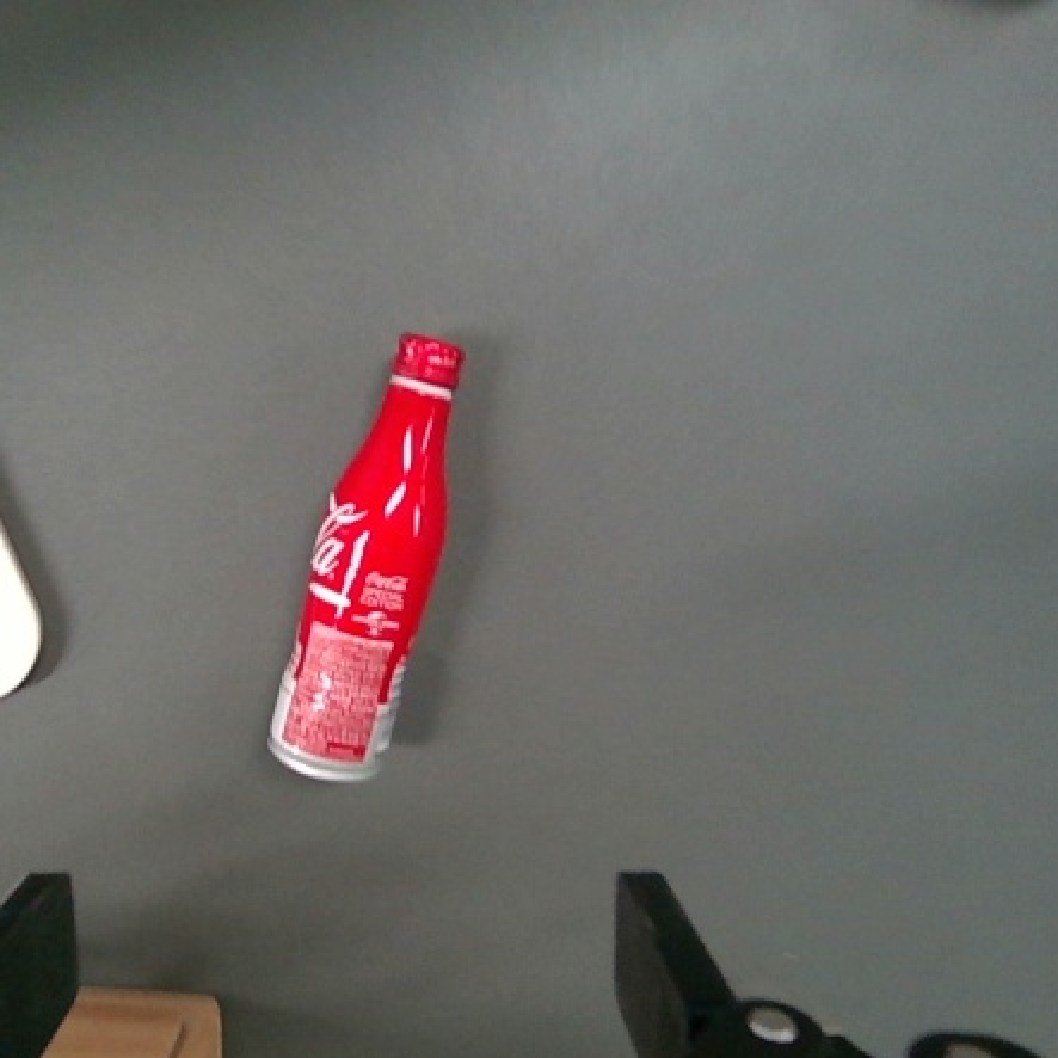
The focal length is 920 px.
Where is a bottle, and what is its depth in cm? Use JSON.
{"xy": [366, 574], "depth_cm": 36.7}
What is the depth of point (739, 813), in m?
0.43
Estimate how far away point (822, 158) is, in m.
0.38
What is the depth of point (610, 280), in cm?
39.1
